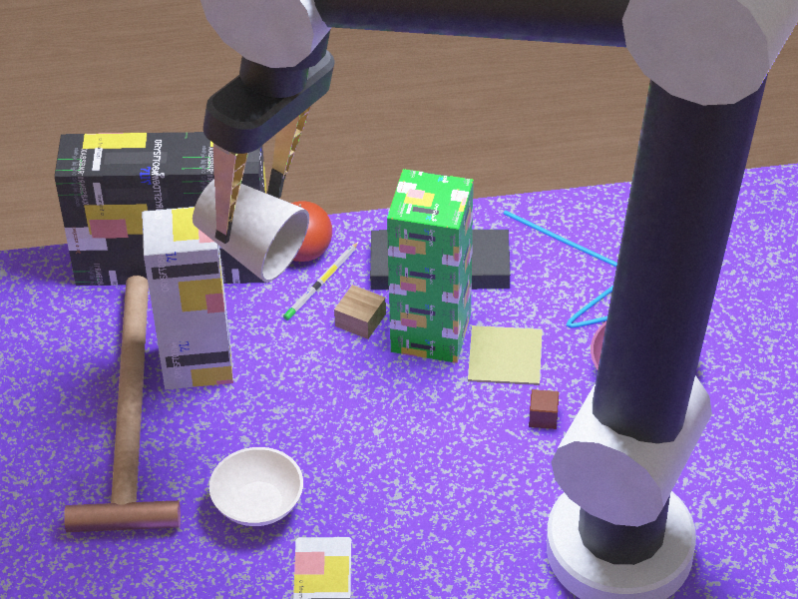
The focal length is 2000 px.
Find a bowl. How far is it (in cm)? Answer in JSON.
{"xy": [256, 486], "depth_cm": 198.7}
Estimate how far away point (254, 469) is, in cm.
199.1
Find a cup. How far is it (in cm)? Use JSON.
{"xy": [256, 230], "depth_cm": 181.4}
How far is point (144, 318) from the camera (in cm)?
211.8
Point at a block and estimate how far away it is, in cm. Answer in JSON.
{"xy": [544, 408], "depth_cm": 201.7}
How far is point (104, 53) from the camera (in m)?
3.482
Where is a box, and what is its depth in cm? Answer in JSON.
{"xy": [187, 300], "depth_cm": 198.1}
